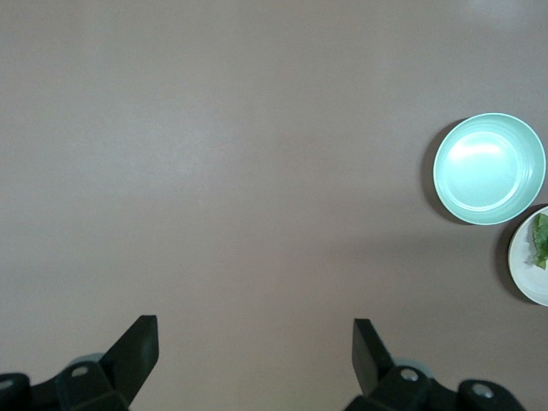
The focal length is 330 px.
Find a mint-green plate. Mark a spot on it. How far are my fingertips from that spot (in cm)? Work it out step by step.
Where the fingertips would meet: at (255, 334), depth ≈ 16.4 cm
Mint-green plate: at (490, 163), depth ≈ 60.1 cm
Forward = object depth − fingertip depth = 60.1 − 16.4 = 43.7 cm
Right of the fingertips ≈ 40.0 cm
Down from the fingertips ≈ -14.6 cm
Straight-line distance = √(forward² + right² + down²) = √(43.7² + 40.0² + (-14.6)²) = 61.0 cm
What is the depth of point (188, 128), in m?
0.611
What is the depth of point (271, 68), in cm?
59.5
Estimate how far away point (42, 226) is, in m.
0.636
